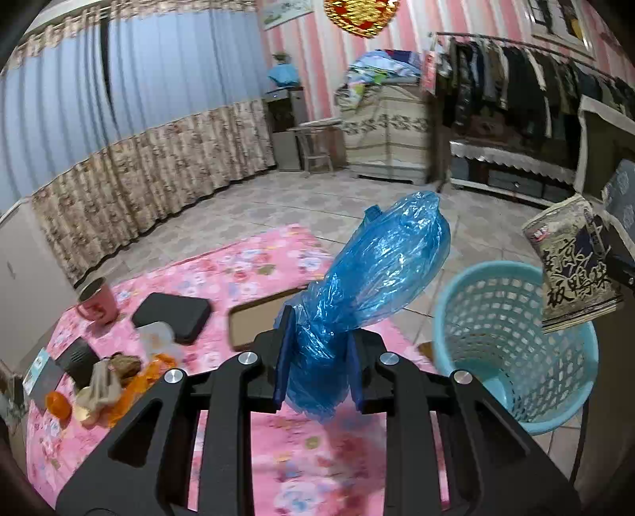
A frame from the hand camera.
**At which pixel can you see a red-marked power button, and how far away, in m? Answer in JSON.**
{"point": null, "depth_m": null}

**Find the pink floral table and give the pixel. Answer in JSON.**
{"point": [278, 456]}

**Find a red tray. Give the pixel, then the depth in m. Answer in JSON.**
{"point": null, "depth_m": null}

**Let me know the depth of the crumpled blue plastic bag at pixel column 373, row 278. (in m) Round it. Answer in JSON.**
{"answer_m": 0.1}

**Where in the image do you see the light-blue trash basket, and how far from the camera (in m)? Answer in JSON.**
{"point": [516, 337], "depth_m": 0.3}

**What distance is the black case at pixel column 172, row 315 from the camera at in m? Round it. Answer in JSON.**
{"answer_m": 0.3}

